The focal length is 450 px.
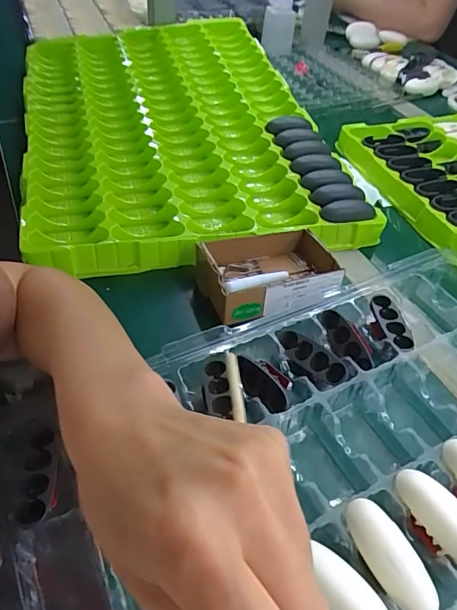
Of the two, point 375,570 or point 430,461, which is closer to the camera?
point 375,570

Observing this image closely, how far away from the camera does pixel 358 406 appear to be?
36.0 centimetres

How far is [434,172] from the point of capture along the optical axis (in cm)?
60.3

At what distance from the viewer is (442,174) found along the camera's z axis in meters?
0.603

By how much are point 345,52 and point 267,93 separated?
1.405 feet

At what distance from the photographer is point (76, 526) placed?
0.916 ft

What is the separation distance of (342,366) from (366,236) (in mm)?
206

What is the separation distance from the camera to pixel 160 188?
50.9cm

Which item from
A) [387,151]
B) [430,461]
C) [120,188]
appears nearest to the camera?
[430,461]

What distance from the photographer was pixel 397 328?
396 millimetres

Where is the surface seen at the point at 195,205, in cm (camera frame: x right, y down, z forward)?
(-3.8, -11.4, 51.2)

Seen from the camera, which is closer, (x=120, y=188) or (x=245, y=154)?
(x=120, y=188)

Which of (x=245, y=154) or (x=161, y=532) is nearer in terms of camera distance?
(x=161, y=532)

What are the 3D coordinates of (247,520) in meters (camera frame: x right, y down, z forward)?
(0.005, 0.059, 0.124)

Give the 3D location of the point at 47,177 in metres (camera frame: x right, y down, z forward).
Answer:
(-0.208, -0.146, 0.512)

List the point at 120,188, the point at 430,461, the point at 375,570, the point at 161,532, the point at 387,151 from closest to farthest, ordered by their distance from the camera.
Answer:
1. the point at 161,532
2. the point at 375,570
3. the point at 430,461
4. the point at 120,188
5. the point at 387,151

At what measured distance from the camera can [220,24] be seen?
31.86 inches

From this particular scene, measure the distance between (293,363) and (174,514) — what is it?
0.257 m

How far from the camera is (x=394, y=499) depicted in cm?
29.0

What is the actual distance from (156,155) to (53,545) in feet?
1.442

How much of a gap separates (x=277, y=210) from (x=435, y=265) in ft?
0.604

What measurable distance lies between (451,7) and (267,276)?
1109 mm

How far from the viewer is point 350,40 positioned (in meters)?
1.027
